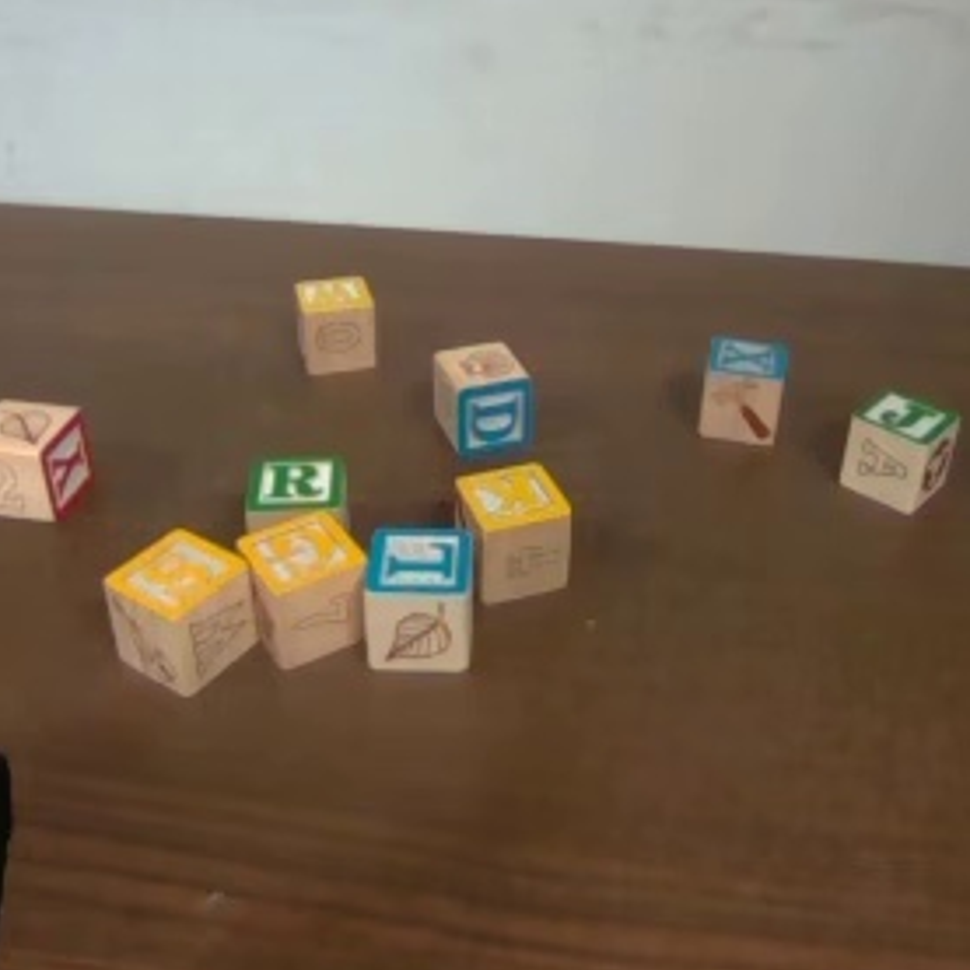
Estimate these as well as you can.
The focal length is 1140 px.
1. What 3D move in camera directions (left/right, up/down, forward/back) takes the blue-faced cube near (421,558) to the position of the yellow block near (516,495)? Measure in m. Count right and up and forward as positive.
(0.028, 0.015, 0.029)
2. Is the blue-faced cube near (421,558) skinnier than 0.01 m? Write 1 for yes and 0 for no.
0
